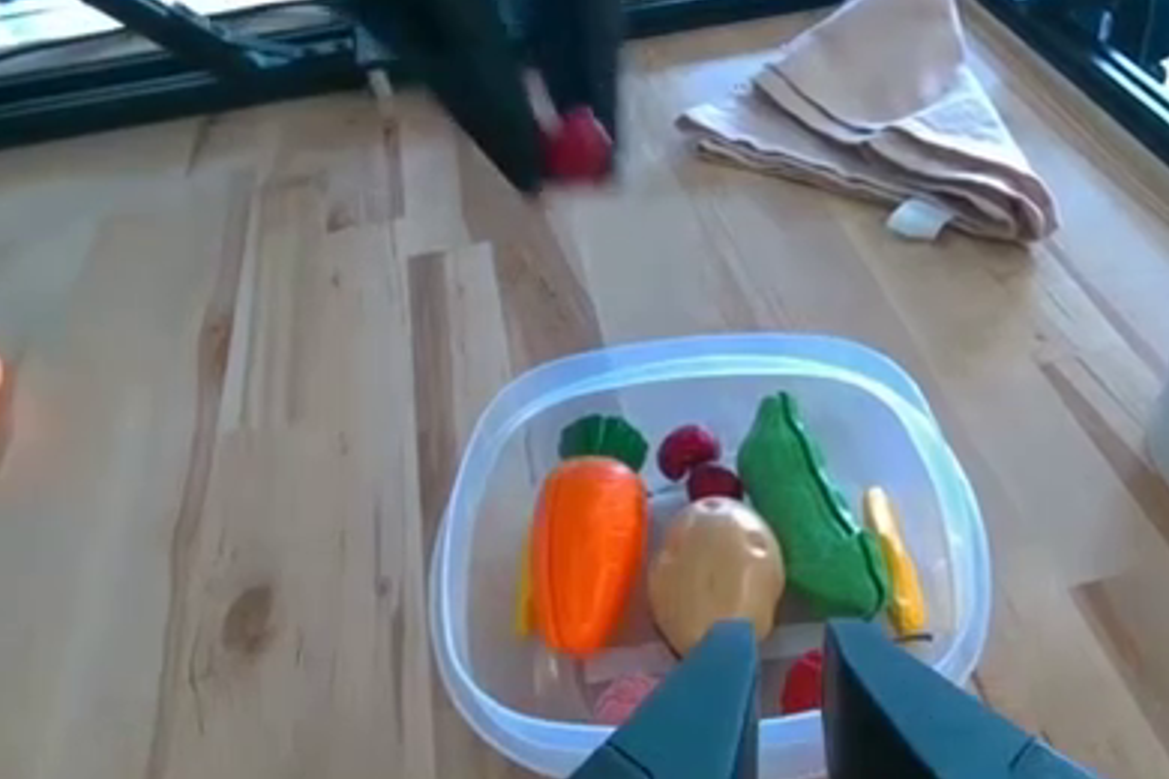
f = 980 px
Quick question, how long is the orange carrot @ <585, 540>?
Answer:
7.7 centimeters, roughly.
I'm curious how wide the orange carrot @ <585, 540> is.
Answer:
Maybe 4.2 centimeters.
